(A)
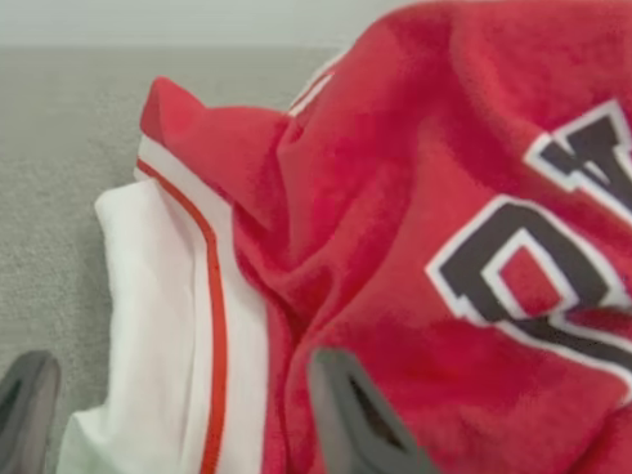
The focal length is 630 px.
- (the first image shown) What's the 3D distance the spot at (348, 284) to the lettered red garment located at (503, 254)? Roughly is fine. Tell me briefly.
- The distance is about 32 mm.
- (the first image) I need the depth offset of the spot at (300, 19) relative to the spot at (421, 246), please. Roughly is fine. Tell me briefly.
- It's 624 mm deeper.
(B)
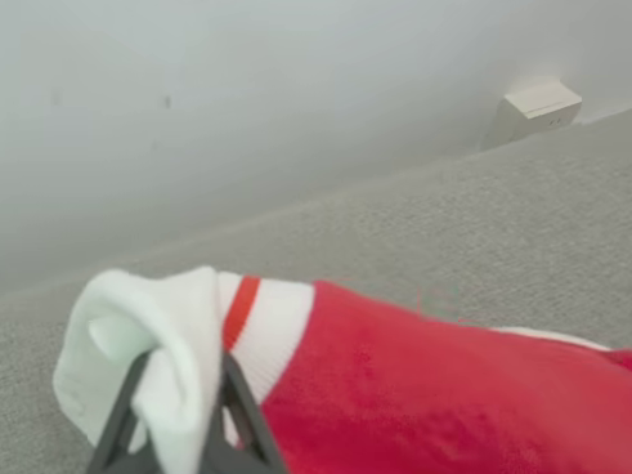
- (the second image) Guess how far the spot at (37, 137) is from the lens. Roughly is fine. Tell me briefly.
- The camera is 443 mm from the spot at (37, 137).
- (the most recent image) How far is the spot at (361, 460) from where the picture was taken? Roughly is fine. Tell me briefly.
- I'd estimate 158 mm.
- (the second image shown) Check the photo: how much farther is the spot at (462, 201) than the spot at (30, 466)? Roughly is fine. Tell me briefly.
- The gap is 140 mm.
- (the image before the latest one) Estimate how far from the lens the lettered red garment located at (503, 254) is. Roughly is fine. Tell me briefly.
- About 119 mm from the camera.
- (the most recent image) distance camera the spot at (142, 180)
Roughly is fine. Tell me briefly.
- It's about 532 mm away.
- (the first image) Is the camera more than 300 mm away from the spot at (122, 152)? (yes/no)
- No.
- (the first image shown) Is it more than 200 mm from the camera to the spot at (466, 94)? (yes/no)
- No.
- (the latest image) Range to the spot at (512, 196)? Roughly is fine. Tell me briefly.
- Roughly 323 mm from the viewpoint.
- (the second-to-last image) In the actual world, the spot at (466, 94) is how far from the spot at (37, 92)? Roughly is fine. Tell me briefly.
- Around 206 mm, point to point.
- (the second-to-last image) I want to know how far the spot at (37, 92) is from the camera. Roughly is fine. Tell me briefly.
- 269 mm or so.
